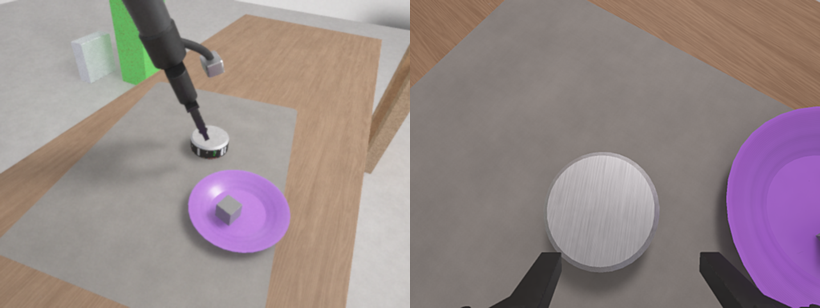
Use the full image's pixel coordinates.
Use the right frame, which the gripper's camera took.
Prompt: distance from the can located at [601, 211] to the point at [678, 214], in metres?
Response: Looks like 0.071 m.

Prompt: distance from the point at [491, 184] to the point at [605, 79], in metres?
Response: Looks like 0.149 m.

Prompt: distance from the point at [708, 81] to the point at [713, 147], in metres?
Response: Looks like 0.070 m.

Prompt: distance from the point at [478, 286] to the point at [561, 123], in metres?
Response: Looks like 0.153 m.

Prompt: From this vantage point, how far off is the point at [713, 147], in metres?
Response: About 0.201 m.

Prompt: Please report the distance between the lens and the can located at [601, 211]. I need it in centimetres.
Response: It's roughly 15.6 cm from the lens.

